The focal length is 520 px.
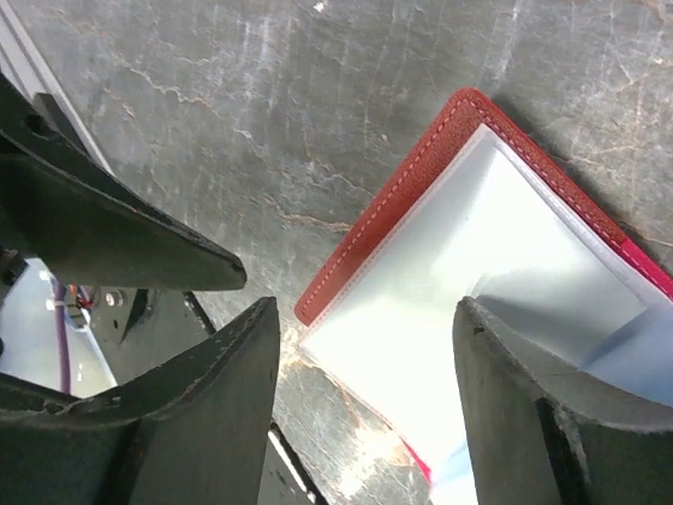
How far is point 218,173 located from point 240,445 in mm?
170

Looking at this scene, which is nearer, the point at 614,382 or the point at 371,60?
the point at 614,382

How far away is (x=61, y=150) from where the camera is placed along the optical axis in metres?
0.169

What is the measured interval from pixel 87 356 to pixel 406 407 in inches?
12.17

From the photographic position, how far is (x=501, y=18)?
0.463ft

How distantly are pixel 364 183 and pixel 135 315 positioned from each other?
8.09 inches

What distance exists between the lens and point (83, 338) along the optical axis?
40.1 centimetres

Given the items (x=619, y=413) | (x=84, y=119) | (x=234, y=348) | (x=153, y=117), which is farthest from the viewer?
(x=84, y=119)

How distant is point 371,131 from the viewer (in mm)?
180

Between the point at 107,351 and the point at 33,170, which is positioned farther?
the point at 107,351

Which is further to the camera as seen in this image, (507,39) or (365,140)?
(365,140)

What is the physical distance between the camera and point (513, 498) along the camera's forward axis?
0.285ft

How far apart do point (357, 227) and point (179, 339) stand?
0.546 feet

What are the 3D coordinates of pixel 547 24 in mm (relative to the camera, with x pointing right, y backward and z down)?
(56, -132, -60)

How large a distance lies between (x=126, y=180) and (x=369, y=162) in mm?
200

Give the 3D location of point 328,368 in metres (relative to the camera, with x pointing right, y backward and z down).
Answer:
(-0.003, -0.197, 0.044)

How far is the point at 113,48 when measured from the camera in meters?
0.319

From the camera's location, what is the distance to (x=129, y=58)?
305 millimetres

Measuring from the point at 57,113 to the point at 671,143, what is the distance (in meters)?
0.397

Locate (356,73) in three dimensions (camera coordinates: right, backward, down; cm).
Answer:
(0.7, -18.2, -6.3)

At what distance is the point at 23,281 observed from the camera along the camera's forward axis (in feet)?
1.655

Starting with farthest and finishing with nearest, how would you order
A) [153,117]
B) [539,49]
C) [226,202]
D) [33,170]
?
[153,117] → [226,202] → [33,170] → [539,49]

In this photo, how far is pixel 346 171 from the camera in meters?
0.191
